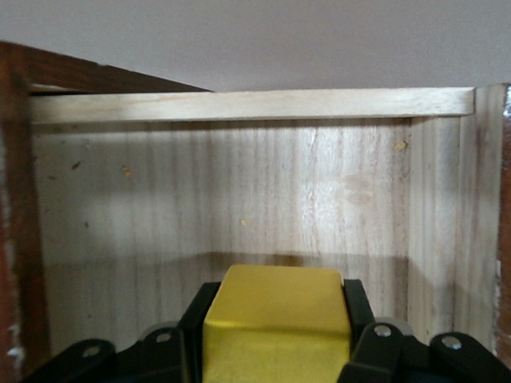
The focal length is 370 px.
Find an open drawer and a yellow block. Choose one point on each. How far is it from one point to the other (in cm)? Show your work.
Open drawer: at (237, 191), depth ≈ 18.5 cm
Yellow block: at (276, 323), depth ≈ 12.1 cm
Difference in the image plane ≈ 4.6 cm
Depth difference = 18.5 - 12.1 = 6.4 cm
Total distance = sqrt(difference in the image plane^2 + depth difference^2) = sqrt(4.6^2 + 6.4^2) = 7.9 cm
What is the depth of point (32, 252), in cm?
11.1
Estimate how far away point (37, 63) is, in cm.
11.3
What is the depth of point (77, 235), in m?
0.182
